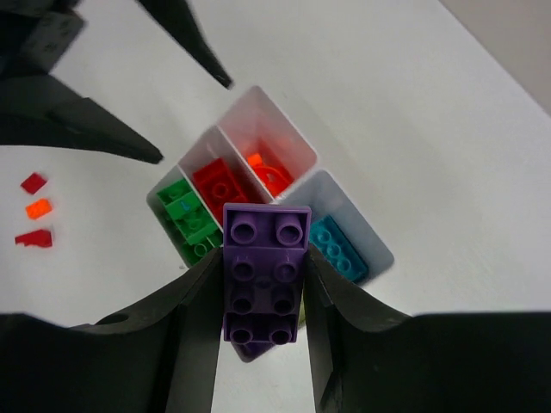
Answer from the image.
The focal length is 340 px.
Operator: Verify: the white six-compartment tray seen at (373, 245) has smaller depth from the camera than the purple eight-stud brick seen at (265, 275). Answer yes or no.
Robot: No
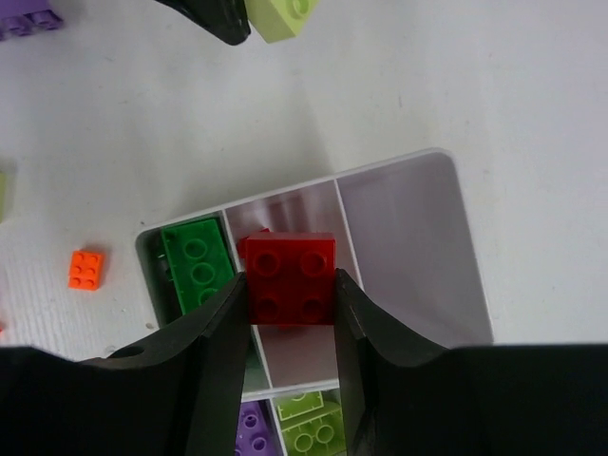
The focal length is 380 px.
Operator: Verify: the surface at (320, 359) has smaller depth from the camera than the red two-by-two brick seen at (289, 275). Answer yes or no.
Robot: No
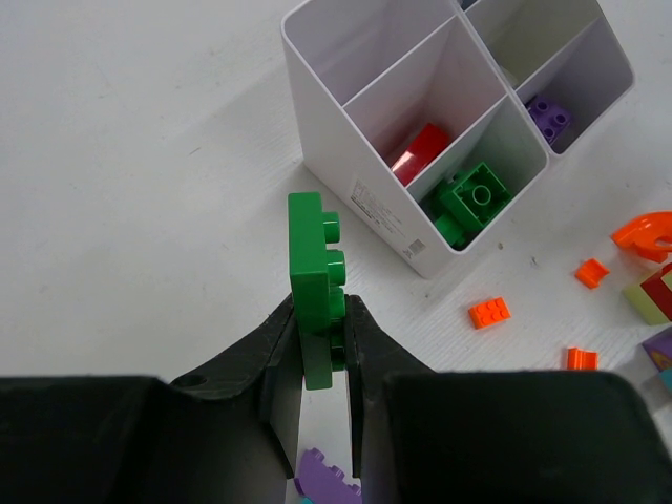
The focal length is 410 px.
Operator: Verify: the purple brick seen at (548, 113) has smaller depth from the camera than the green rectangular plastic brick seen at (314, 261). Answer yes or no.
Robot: No
